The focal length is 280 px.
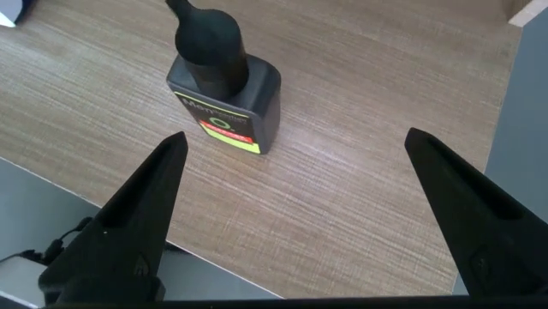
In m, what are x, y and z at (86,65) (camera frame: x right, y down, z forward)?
(-0.184, -0.087, 0.279)

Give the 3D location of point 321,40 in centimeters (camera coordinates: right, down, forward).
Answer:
(5.3, -11.3, 28.1)

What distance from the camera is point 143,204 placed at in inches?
3.17

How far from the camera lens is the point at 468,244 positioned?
8.0 cm

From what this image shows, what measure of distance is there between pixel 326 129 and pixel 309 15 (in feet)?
0.399

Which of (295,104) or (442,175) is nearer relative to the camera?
(442,175)

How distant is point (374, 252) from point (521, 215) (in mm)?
178

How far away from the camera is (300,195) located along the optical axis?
24.9 cm

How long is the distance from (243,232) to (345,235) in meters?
0.089

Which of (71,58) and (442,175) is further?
(71,58)

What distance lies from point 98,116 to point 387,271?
0.300 meters

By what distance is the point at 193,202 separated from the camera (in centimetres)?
24.9

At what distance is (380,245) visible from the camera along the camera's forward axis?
23.7 centimetres

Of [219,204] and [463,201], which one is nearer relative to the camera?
[463,201]

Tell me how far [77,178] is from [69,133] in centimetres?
4.6

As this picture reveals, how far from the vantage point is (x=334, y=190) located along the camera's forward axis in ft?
0.819

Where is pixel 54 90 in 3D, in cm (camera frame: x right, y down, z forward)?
(-21.3, -6.1, 27.4)

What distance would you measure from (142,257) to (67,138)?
0.248 m

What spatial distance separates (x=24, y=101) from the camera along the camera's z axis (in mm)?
272

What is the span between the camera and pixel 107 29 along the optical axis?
0.941ft

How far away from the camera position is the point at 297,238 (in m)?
0.241
